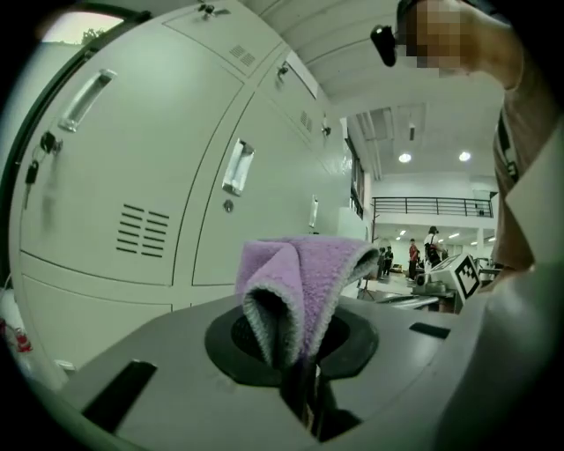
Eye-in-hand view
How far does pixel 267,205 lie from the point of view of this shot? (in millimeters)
294 millimeters
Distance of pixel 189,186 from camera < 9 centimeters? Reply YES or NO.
NO
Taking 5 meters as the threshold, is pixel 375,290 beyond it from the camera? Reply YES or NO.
NO
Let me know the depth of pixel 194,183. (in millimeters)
176 millimeters
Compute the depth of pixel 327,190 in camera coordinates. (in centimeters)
53.6 centimeters
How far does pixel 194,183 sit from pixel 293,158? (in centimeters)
26.9 centimeters
